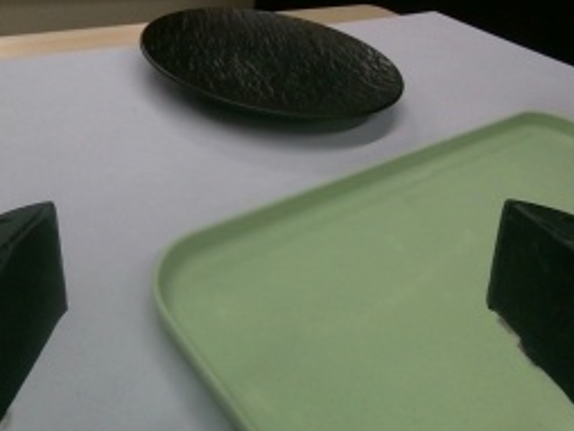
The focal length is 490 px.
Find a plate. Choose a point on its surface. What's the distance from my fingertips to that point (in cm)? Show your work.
Where the fingertips would meet: pixel (273, 220), depth: about 11.2 cm
Plate: pixel (270, 62), depth: about 41.1 cm
Ahead = object depth - fingertip depth = 41.1 - 11.2 = 29.9 cm
Right of the fingertips: about 2.6 cm
Down from the fingertips: about -11.5 cm
Straight-line distance = sqrt(ahead^2 + right^2 + down^2) = sqrt(29.9^2 + 2.6^2 + (-11.5)^2) = 32.1 cm
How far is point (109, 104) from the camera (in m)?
0.328
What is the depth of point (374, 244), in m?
0.245
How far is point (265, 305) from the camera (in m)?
0.203
